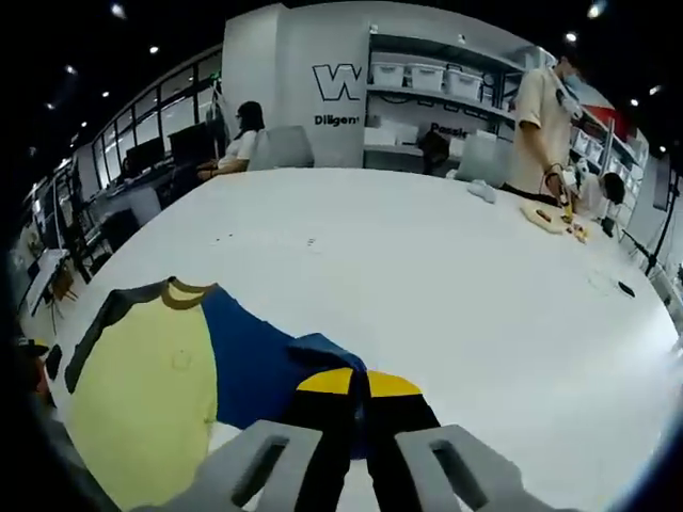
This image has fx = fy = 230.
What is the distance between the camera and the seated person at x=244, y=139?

52.8 inches

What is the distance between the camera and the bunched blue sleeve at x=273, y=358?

9.4 inches

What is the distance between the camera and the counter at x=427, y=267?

15.1 inches

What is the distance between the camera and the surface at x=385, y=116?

78.9 inches

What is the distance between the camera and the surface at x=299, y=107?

78.3 inches

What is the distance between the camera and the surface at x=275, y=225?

19.4 inches

